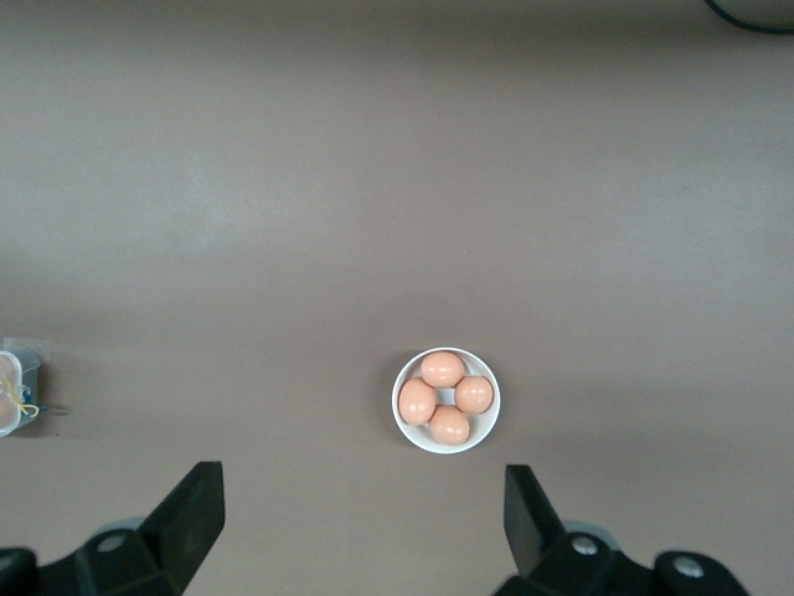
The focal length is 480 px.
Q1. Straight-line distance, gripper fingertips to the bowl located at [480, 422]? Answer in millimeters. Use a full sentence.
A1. The straight-line distance between the gripper tips and the bowl is 392 mm.

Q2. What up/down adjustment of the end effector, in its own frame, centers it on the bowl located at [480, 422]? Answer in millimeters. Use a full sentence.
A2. The TCP, moving up or down in the gripper's own frame to center on the bowl located at [480, 422], needs to go 119 mm down.

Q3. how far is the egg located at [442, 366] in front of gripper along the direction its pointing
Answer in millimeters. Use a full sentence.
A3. The gripper's remaining advance to be level with the egg located at [442, 366] is 355 mm.

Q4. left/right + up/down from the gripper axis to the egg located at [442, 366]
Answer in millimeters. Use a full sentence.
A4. The in-plane displacement from the gripper axis to the egg located at [442, 366] amounts to 60 mm to the right and 55 mm down.

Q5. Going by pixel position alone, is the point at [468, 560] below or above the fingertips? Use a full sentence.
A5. The point at [468, 560] appears below the fingertips in the shot.

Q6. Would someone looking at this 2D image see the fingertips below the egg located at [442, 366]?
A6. Yes.

